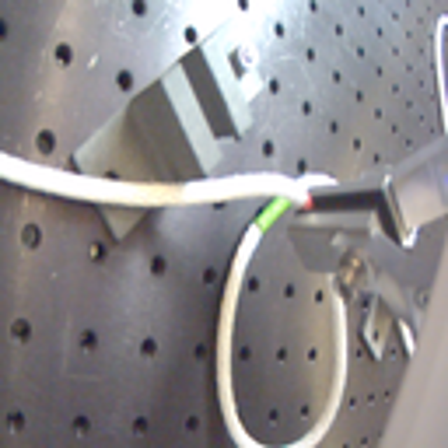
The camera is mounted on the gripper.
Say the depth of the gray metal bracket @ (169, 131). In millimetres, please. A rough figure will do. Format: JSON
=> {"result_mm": 121}
